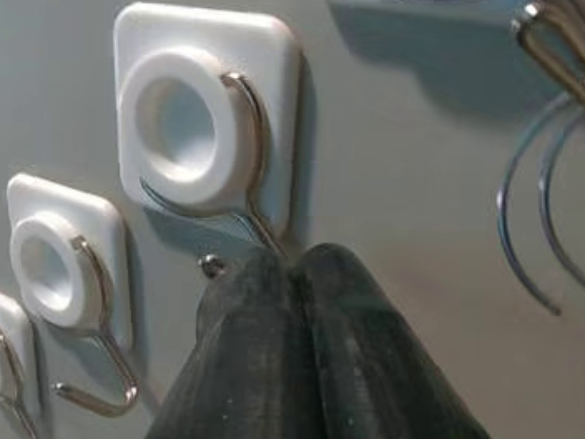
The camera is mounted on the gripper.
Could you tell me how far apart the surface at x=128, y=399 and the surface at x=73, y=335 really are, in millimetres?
Approx. 21 millimeters.
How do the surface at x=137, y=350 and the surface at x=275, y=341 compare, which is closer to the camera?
The surface at x=275, y=341.
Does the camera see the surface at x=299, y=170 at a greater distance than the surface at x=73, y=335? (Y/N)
N.
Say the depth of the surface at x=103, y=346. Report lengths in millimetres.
Approx. 159 millimeters.
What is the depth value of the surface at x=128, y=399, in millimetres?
Approx. 160 millimeters.
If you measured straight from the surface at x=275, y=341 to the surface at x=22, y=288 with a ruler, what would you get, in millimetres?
Approx. 114 millimeters.
